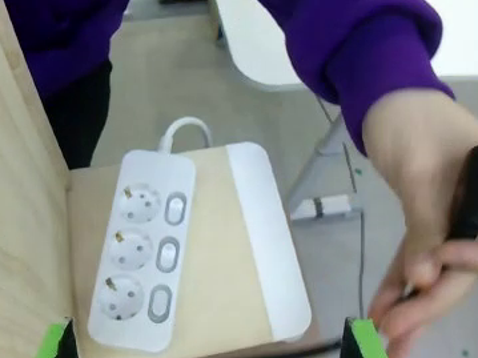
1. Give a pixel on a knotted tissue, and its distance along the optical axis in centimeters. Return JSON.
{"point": null, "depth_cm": null}
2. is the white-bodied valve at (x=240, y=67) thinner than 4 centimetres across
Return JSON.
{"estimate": null}
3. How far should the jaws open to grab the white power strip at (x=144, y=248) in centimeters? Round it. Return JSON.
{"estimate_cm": 7}
